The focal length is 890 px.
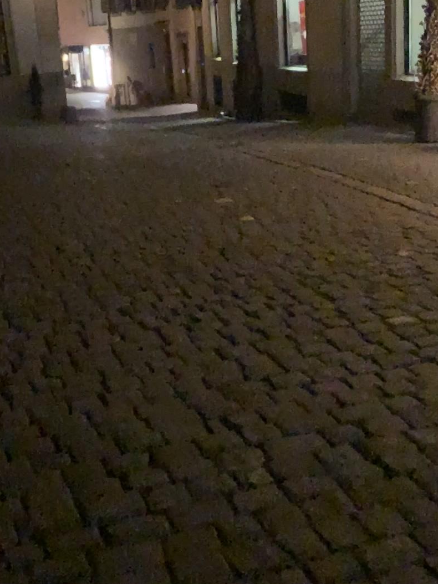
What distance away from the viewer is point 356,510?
2.47 m

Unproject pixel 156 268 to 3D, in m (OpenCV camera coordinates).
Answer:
(-0.35, -0.13, 4.95)

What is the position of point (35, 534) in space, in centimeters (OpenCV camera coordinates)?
(-50, 66, 244)

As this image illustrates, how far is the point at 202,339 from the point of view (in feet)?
12.6

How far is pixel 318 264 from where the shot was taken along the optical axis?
4.90 meters

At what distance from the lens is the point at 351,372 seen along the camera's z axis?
3.42 m

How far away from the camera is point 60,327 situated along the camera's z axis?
4.10 m

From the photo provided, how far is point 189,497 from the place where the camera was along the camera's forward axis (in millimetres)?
2592

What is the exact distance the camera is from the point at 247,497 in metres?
2.57

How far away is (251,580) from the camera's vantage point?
2182mm

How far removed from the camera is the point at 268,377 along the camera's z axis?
3.42 meters
